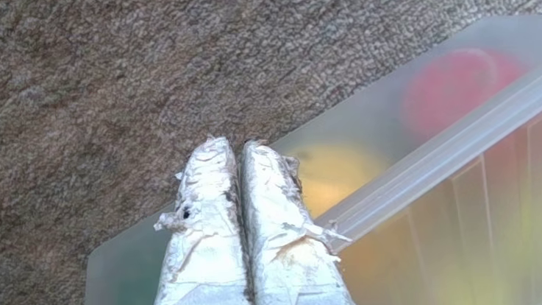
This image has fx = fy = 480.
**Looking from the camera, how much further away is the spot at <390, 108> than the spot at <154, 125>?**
3.7 cm

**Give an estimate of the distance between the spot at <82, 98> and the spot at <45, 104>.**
1.6 cm

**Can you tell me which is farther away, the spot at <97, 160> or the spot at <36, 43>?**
the spot at <97, 160>

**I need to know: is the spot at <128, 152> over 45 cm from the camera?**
no

